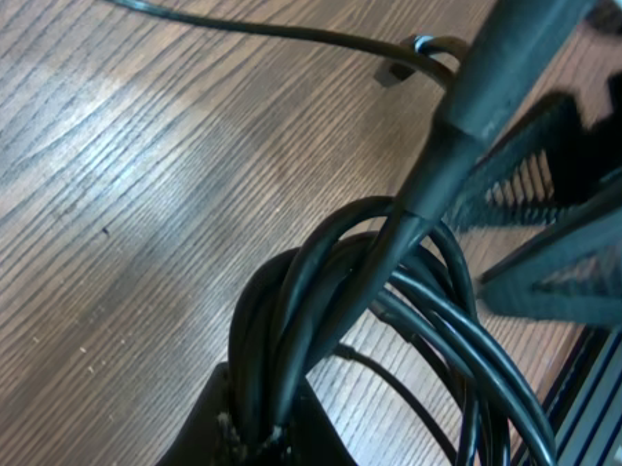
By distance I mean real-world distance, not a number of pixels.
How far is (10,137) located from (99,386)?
0.437 ft

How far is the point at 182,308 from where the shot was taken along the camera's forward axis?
0.787 ft

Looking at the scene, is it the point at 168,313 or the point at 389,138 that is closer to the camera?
the point at 168,313

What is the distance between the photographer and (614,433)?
352 millimetres

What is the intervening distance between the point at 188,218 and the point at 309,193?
2.96 inches

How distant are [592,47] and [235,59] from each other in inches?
11.94

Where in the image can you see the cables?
(378, 284)

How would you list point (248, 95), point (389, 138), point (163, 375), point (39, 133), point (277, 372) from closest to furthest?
point (277, 372)
point (39, 133)
point (163, 375)
point (248, 95)
point (389, 138)

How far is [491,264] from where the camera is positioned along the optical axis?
0.332 meters

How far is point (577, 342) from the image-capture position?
365 millimetres

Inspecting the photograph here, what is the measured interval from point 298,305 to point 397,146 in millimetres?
232

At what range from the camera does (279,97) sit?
0.266 metres

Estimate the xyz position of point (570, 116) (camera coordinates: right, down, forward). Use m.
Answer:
(0.113, -0.051, 0.205)

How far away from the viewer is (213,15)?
250 millimetres

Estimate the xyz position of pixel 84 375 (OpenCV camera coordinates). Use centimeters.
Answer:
(-11.5, 7.3, 21.8)

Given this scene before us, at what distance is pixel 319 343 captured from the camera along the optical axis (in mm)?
88

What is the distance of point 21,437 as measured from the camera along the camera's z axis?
0.206 metres

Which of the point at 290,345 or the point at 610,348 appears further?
the point at 610,348
